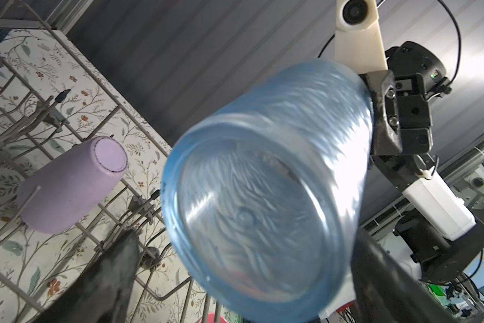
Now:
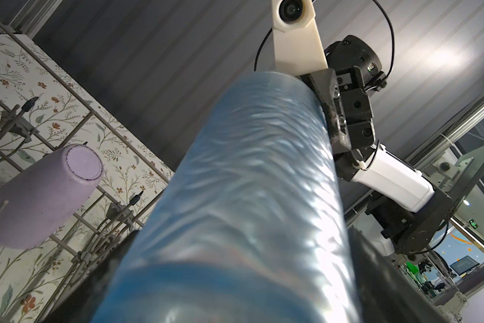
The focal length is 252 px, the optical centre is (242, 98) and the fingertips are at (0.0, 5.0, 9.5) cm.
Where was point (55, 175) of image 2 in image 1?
[84, 165]
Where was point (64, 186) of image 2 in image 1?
[91, 176]
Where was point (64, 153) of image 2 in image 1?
[92, 144]
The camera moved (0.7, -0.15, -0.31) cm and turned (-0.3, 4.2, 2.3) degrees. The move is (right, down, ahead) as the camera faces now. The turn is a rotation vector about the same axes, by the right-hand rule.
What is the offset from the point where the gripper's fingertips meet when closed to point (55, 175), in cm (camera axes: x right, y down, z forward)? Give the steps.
Match in image 1: (84, 165)
Lens distortion: small
With the camera's turn undone = (84, 165) rotated by (0.3, -4.2, -2.3) degrees = (60, 174)
Disparity in x = 60 - 55 = 5 px, too small to triangulate
Depth by eye ≈ 26.7 cm
Right of the camera ≈ -19.9 cm
Down from the camera ≈ 7.7 cm
From the fingertips = (right, down, depth) - fingertips = (-19.9, 7.7, 26.7) - (0.0, 5.0, 9.5) = (-19.9, 2.7, 17.2) cm
Would the fingertips close on that exact spot? no
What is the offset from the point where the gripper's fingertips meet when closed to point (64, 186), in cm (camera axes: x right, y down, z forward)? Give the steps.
Match in image 1: (91, 176)
Lens distortion: small
With the camera's turn undone = (91, 176) rotated by (0.3, -4.2, -2.3) degrees = (68, 185)
Disparity in x = 68 - 64 = 4 px, too small to triangulate
Depth by eye ≈ 26.8 cm
Right of the camera ≈ -19.0 cm
Down from the camera ≈ 8.8 cm
From the fingertips = (right, down, depth) - fingertips = (-19.0, 8.8, 26.8) - (0.0, 5.0, 9.5) = (-19.0, 3.8, 17.3) cm
Would the fingertips close on that exact spot? no
